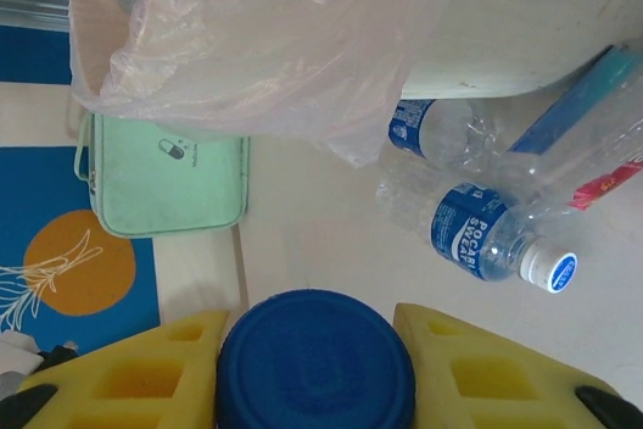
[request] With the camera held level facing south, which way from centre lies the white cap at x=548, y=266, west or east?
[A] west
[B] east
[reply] [A] west
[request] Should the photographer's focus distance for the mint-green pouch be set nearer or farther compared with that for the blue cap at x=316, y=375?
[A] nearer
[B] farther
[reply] [B] farther
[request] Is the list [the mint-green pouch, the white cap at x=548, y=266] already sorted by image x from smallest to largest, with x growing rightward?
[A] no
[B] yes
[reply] [B] yes
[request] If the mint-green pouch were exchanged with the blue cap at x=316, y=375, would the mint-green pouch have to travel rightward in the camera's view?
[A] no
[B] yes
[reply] [B] yes
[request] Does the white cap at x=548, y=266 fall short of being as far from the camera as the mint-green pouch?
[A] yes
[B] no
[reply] [A] yes
